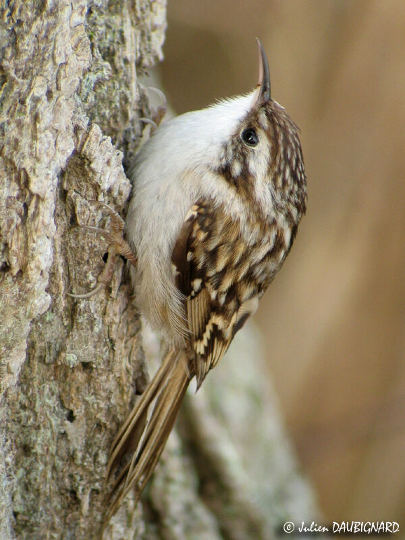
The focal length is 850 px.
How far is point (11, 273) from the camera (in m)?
0.171
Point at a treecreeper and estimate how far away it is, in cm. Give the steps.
Position in the image: (204, 249)
Edges: (106, 519), (258, 43)
Apparent size = √((258 - 106)² + (519 - 43)²) = 500 px
True size ≈ 11.8 cm
Distance from the camera = focal length · true size / apparent size = 850 · 11.8 / 500 = 20.1 cm
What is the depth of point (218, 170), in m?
0.198
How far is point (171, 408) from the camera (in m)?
0.207
